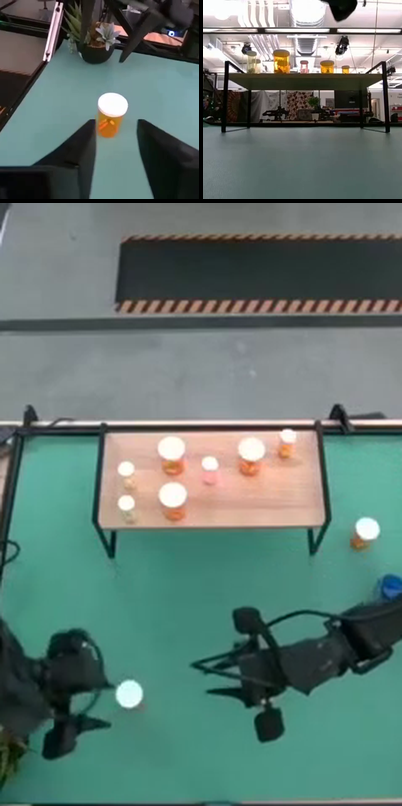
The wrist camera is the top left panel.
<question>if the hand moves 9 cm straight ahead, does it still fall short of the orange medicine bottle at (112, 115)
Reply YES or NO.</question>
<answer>YES</answer>
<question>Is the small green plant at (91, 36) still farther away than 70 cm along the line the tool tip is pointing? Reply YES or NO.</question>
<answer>NO</answer>
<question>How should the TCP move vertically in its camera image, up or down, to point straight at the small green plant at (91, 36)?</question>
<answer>Up</answer>
